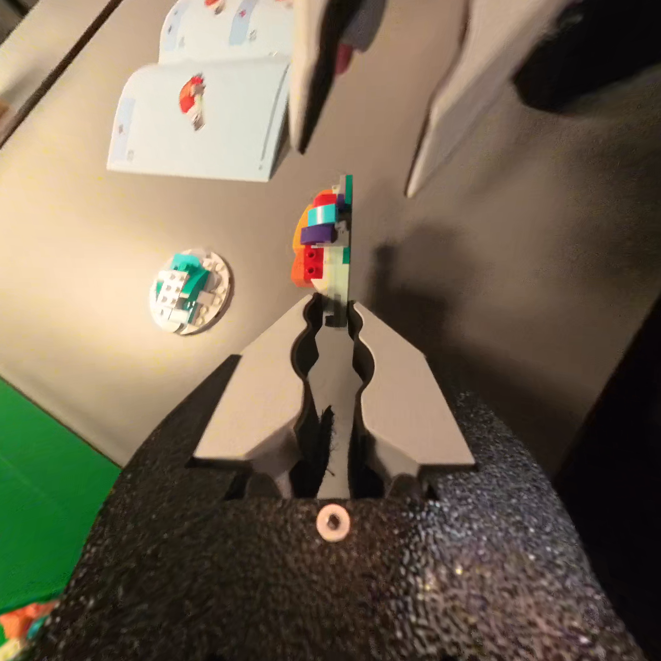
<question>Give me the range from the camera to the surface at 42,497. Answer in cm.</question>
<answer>Close to 13 cm.</answer>
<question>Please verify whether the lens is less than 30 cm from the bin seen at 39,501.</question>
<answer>yes</answer>
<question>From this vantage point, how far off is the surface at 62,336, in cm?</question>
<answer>About 22 cm from the camera.</answer>
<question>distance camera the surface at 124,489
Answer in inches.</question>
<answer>It's about 2 in away.</answer>
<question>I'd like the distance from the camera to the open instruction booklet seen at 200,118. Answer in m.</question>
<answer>I'd estimate 0.23 m.</answer>
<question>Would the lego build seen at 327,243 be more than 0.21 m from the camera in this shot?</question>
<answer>no</answer>
